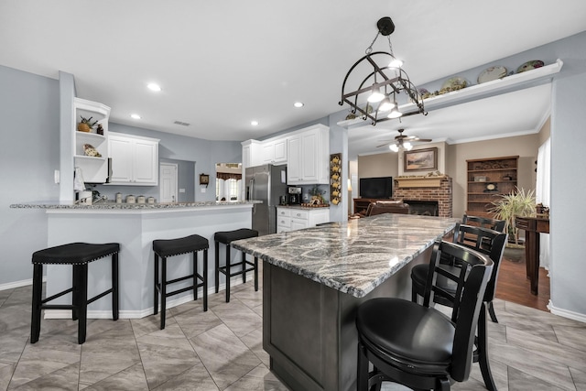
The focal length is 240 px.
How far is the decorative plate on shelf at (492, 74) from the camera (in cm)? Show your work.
Opposite edges: (477, 78), (507, 70)
Physical size ≈ 33.6 cm
Size in pixels = √((507 - 477)² + (78 - 70)²) = 31 px
Depth = focal length × physical size / size in pixels = 240 × 33.6 / 31 = 260.1 cm
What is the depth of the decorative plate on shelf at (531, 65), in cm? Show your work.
Opposite edges: (515, 71), (544, 62)
Physical size ≈ 29.0 cm
Size in pixels = √((544 - 515)² + (71 - 62)²) = 30 px
Depth = focal length × physical size / size in pixels = 240 × 29.0 / 30 = 232.0 cm
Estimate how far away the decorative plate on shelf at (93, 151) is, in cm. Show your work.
Opposite edges: (84, 153), (101, 155)
Physical size ≈ 23.3 cm
Size in pixels = √((101 - 84)² + (155 - 153)²) = 17 px
Depth = focal length × physical size / size in pixels = 240 × 23.3 / 17 = 328.9 cm
